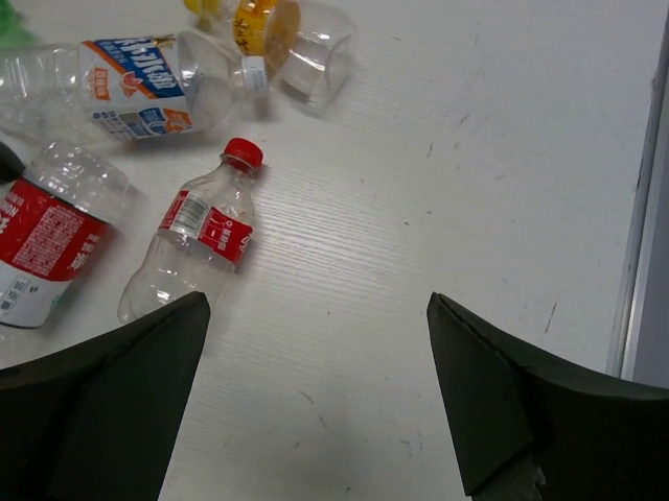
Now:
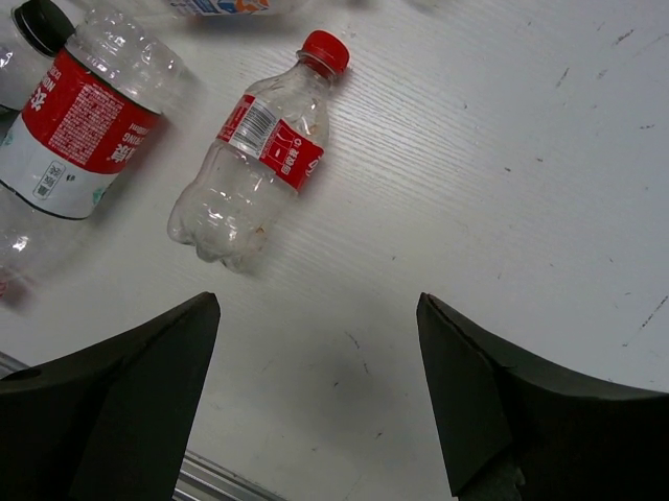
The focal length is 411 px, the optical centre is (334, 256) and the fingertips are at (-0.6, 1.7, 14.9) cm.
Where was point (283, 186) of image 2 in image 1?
[221, 262]
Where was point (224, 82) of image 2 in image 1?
[160, 189]
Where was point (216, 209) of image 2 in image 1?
[163, 288]
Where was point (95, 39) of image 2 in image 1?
[56, 169]
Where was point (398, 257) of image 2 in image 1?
[332, 311]
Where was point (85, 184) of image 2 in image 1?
[46, 293]
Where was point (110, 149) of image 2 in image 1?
[70, 259]
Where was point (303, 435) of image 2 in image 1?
out of view
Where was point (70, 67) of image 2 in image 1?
[33, 194]
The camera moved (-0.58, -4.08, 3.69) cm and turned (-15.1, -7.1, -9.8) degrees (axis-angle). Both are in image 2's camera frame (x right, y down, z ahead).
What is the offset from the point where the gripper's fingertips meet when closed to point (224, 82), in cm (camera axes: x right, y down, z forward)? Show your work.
Same point in image 1: (160, 189)
Lens distortion: small
Without the rotation = (160, 189) rotated by (15.1, 7.1, 9.8) degrees = (229, 49)
Shift in y = 49 - 82 = -33 px
Pixels from centre = 49 - 256 = -207 px
Depth = (focal length * move down - pixels from centre * move ahead) / shift = (411 * (-4.08) - (-207) * 3.69) / (-33) = (-1676.88 - (-763.83)) / (-33) = -913.05 / (-33) = 27.7 cm
Right of the camera: about -7.6 cm
Down from the camera: about -11.9 cm
Offset = (right, down, depth) - fingertips = (-7.6, -11.9, 27.7) - (-0.6, 1.7, 14.9) = (-7.0, -13.6, 12.8) cm
Would closing now pinch that exact spot? no
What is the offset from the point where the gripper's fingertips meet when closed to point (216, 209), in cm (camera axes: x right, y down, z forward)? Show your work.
Same point in image 1: (163, 288)
Lens distortion: small
Without the rotation = (163, 288) rotated by (15.1, 7.1, 9.8) degrees = (223, 155)
Shift in y = 155 - 209 = -54 px
Pixels from centre = 155 - 256 = -101 px
Depth = (focal length * move down - pixels from centre * move ahead) / shift = (411 * (-4.08) - (-101) * 3.69) / (-54) = (-1676.88 - (-372.69)) / (-54) = -1304.19 / (-54) = 24.2 cm
Right of the camera = (x - centre x) * depth / focal length = (216 - 334) * 24.2 / 411 = -6.9 cm
Down from the camera = (y - centre y) * depth / focal length = (209 - 256) * 24.2 / 411 = -2.8 cm
Offset = (right, down, depth) - fingertips = (-6.9, -2.8, 24.2) - (-0.6, 1.7, 14.9) = (-6.3, -4.5, 9.3) cm
Would closing now pinch that exact spot? no
